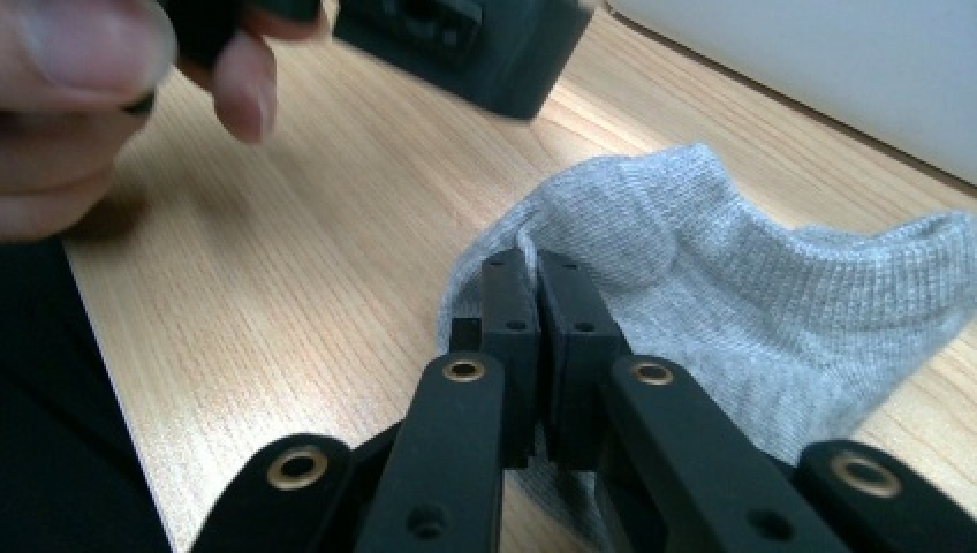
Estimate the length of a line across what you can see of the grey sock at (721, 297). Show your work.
Actual span ≈ 9.5 cm
Opposite edges: (479, 236), (937, 353)
Span in pixels = sqrt((937 - 479)^2 + (353 - 236)^2) = 473 px
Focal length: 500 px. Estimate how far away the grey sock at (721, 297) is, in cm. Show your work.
Distance = focal length * actual span / span in pixels = 500 * 9.5 / 473 = 10.0 cm
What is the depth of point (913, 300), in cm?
9.2
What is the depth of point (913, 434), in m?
0.105
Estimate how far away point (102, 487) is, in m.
0.110
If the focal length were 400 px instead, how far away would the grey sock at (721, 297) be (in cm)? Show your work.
Distance = focal length * actual span / span in pixels = 400 * 9.5 / 473 = 8.0 cm
